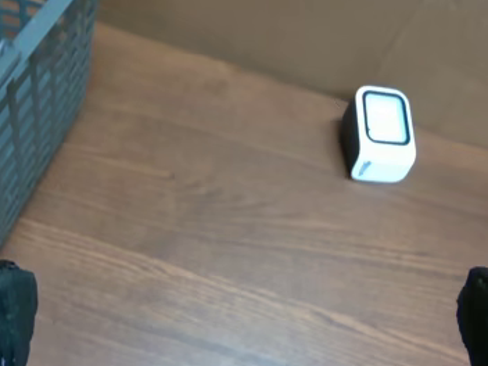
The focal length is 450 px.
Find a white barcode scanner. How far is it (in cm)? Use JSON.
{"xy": [377, 144], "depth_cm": 63.6}
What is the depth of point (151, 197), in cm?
56.8
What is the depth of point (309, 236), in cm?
58.7
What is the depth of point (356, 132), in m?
0.645
